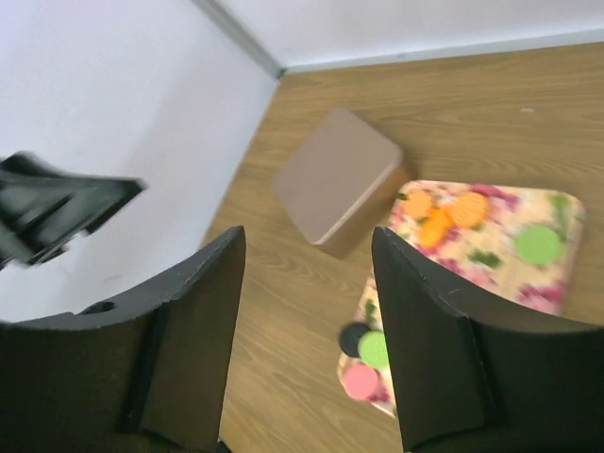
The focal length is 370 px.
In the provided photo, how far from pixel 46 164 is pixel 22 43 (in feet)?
0.632

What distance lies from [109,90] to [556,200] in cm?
74.4

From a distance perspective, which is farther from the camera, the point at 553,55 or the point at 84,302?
the point at 84,302

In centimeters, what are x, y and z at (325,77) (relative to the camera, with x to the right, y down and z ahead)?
(4.5, -36.4, 88.5)

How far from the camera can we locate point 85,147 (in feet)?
2.216

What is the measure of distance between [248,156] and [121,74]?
33.5 cm

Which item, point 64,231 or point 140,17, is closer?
point 64,231

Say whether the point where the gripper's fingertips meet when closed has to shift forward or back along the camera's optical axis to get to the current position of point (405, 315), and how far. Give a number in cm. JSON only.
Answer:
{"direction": "back", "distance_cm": 5.1}

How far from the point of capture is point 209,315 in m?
0.099

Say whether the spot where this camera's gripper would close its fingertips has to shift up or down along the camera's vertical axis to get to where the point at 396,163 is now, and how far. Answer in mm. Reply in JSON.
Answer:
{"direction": "up", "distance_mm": 110}

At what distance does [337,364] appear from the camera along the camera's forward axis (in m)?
0.517

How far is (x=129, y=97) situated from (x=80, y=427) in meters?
0.787

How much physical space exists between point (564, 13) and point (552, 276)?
330mm

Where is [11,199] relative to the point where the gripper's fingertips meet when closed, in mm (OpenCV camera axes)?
(-233, -40, 140)

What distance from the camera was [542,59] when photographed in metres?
0.549

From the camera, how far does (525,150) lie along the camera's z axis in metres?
0.504

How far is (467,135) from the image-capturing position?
1.882 ft

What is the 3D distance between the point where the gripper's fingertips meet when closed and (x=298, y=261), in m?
0.512

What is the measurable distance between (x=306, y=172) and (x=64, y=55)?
1.520 ft

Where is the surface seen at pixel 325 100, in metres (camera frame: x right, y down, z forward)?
(0.043, -0.294, 0.843)

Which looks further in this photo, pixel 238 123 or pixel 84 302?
pixel 238 123

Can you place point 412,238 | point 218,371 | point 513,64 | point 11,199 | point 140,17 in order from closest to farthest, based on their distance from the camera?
point 218,371, point 11,199, point 412,238, point 513,64, point 140,17

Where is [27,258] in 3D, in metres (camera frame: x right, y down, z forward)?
(-0.220, 0.023, 0.289)

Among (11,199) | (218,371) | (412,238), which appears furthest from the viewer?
(412,238)

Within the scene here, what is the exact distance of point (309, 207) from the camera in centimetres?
60.3

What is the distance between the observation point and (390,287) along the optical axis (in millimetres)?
121

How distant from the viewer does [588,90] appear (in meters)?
0.487
